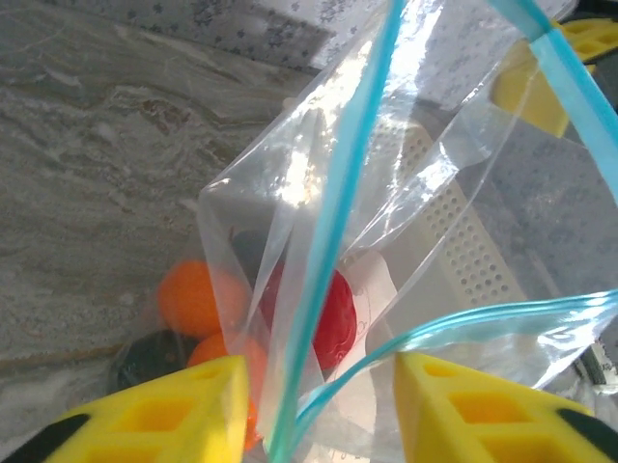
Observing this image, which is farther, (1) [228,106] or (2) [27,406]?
(1) [228,106]

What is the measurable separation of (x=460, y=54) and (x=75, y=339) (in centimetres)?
79.4

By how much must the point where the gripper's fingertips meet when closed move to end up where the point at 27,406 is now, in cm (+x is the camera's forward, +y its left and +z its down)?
(14.1, 18.0, 7.4)

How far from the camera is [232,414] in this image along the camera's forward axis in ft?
0.257

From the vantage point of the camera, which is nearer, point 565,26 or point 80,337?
point 565,26

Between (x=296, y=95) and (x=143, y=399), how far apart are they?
21.82 inches

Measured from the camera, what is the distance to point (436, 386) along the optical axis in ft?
0.233

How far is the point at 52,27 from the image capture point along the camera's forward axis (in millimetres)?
388

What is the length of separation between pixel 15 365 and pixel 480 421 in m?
0.285

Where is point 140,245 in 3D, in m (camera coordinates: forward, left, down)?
(0.325, 0.149, 0.012)

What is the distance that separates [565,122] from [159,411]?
0.204m

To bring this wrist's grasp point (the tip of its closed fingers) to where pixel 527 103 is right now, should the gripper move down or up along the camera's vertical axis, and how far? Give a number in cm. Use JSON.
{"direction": "up", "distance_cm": 9.9}

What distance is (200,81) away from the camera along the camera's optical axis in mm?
469

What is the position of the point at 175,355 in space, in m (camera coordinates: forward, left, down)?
(0.296, 0.109, 0.097)

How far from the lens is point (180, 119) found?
16.57 inches

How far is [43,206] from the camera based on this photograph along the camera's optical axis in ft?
0.976

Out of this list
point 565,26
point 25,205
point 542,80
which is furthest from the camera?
point 25,205

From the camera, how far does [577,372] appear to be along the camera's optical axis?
1.978 feet

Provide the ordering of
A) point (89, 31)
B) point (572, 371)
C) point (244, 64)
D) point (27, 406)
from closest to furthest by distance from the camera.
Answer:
point (27, 406), point (89, 31), point (244, 64), point (572, 371)

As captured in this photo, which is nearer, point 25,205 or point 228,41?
point 25,205

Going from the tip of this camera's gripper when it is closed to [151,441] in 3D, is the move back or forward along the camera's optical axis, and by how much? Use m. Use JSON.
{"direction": "back", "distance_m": 0.035}

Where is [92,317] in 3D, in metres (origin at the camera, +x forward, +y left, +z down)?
(0.277, 0.163, 0.063)

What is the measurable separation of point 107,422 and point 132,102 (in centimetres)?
40.6

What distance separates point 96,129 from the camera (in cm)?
35.7

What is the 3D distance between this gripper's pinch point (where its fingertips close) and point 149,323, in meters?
0.245

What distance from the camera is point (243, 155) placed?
433mm

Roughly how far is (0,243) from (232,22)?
1.343ft
